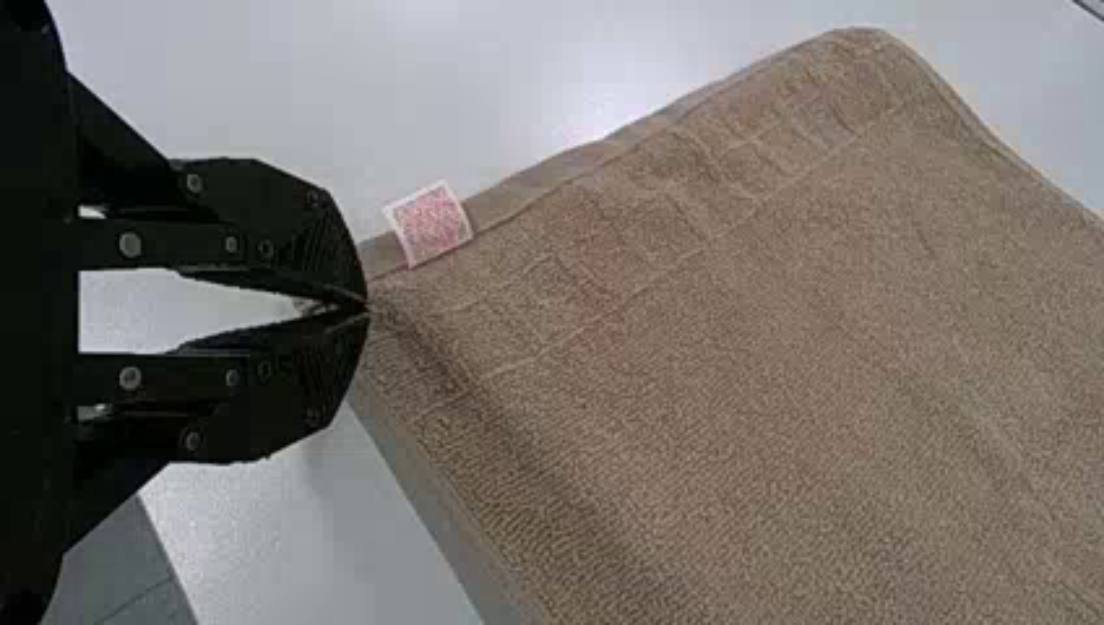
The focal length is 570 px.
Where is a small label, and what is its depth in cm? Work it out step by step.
Location: (430, 225)
Edge pixels: (396, 238), (462, 207)
Apparent size = sqrt((462 - 396)^2 + (238 - 207)^2) = 73 px
Physical size: about 3.0 cm
Distance = focal length * physical size / apparent size = 570 * 3.0 / 73 = 23.4 cm
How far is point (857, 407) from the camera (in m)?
0.221
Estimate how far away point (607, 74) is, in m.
0.285
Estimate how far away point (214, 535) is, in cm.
16.9
